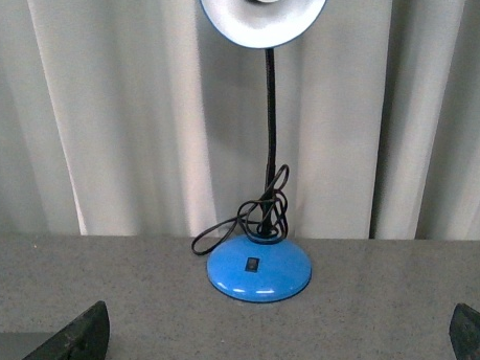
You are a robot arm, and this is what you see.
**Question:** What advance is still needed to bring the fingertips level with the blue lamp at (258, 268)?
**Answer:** Approx. 34.7 cm.

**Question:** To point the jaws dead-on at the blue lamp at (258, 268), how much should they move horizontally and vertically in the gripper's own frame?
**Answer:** Right: 1.7 cm, then down: 24.4 cm.

